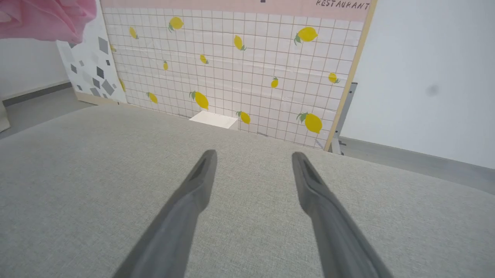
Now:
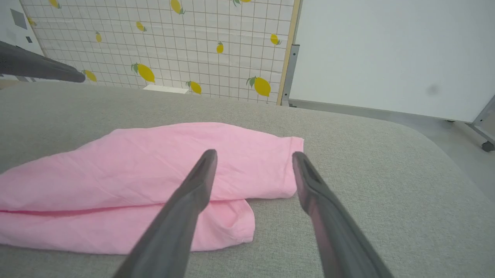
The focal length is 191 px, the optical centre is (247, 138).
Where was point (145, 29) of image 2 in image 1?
[207, 62]
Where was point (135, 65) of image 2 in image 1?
[193, 93]
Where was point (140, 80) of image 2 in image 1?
[195, 106]
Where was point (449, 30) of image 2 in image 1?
out of view
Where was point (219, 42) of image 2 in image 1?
[275, 78]
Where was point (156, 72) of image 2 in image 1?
[211, 100]
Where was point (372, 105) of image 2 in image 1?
[438, 153]
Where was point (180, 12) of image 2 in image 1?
[241, 48]
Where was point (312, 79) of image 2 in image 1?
[368, 118]
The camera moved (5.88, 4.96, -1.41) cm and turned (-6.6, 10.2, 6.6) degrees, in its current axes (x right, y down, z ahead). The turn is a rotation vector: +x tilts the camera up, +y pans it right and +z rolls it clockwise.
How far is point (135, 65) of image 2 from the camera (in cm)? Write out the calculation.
Match in image 1: (193, 93)
Lens distortion: small
Without the rotation = (193, 93) rotated by (6.6, -10.2, -6.6) degrees = (144, 74)
Shift in x = 144 - 135 = 9 px, too small to triangulate
Depth by eye ~ 94.5 cm
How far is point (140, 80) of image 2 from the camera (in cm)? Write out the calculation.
Match in image 1: (195, 106)
Lens distortion: small
Without the rotation = (195, 106) rotated by (6.6, -10.2, -6.6) degrees = (149, 89)
Shift in x = 149 - 140 = 9 px, too small to triangulate
Depth by eye ~ 99.3 cm
